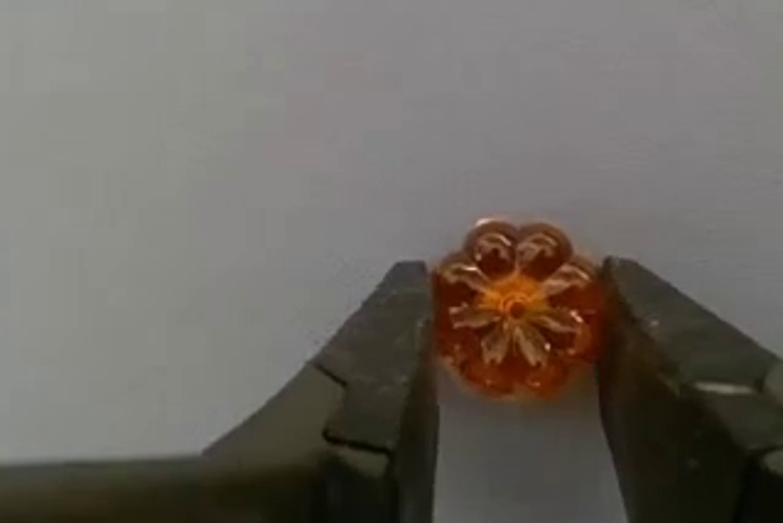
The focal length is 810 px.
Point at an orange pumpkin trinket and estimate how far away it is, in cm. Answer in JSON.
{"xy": [514, 315], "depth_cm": 10.0}
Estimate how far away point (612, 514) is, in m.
0.103
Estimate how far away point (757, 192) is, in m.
0.105
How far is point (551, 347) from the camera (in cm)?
9.9
